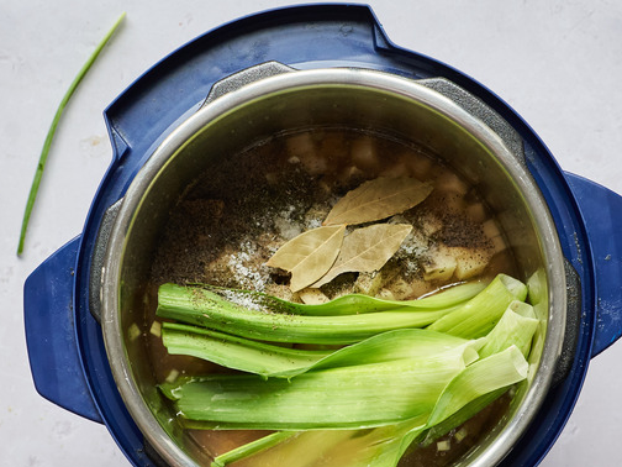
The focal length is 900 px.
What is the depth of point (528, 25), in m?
0.591
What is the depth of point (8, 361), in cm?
57.9
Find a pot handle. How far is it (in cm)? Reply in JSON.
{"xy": [56, 334], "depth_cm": 47.6}
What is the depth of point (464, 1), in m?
0.588
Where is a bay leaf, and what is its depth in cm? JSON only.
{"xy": [378, 200], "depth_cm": 50.9}
